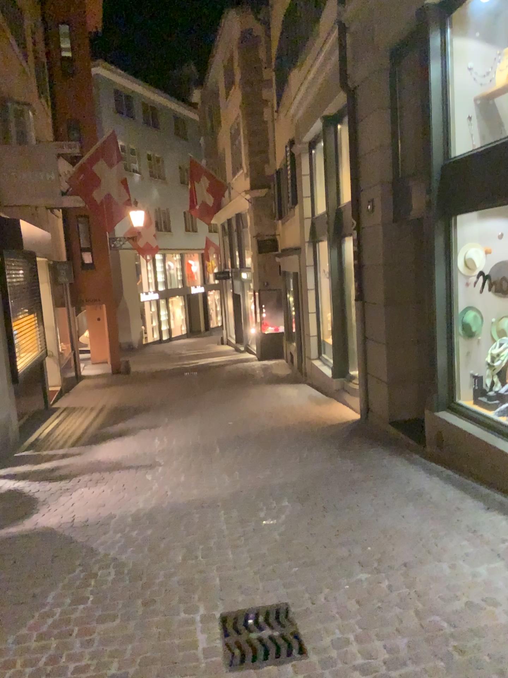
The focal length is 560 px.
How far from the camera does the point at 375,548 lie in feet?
11.7

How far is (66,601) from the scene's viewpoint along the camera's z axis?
3.17 metres

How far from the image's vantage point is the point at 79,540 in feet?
13.2

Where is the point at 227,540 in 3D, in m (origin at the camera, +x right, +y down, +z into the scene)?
(-0.17, 1.44, 3.89)

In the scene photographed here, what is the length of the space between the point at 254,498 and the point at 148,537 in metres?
1.03

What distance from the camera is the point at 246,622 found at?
2.88m

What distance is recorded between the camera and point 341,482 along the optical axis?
4863 millimetres

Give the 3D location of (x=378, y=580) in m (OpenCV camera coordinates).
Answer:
(0.71, 1.40, 3.17)

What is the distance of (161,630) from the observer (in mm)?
2830

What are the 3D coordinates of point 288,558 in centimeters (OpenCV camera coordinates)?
(22, 143, 354)

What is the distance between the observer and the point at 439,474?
488 centimetres

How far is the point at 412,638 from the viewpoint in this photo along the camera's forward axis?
2607 mm

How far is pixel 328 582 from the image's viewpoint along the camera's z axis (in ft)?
10.5

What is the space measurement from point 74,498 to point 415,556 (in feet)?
9.77
